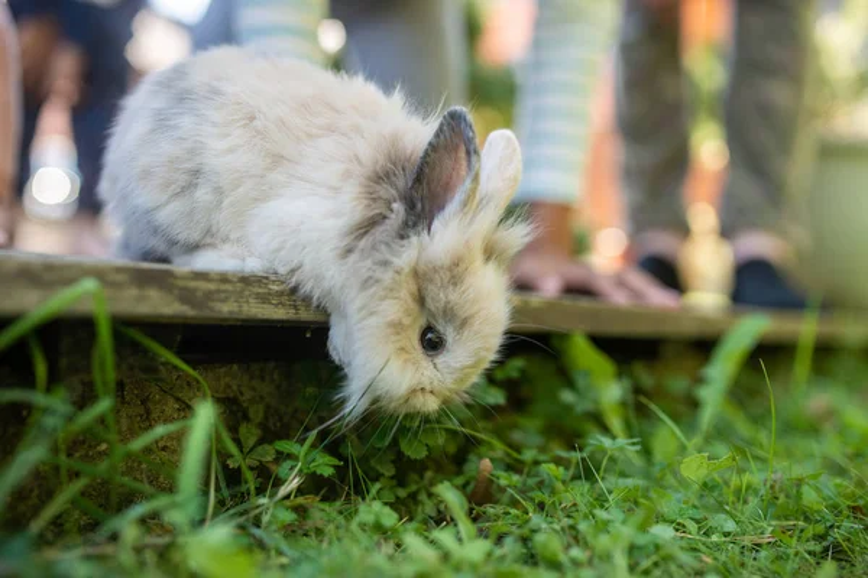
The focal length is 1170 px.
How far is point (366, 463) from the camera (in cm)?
72.7
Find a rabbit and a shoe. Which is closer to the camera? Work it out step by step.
Rabbit: at (329, 211), depth ≈ 70.3 cm
Shoe: at (764, 288), depth ≈ 122.2 cm
Depths: 70.3 < 122.2
Closer to the camera: rabbit
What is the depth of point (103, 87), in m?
1.475
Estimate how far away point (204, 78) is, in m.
0.766
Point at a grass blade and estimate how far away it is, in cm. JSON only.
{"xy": [194, 466], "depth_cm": 55.9}
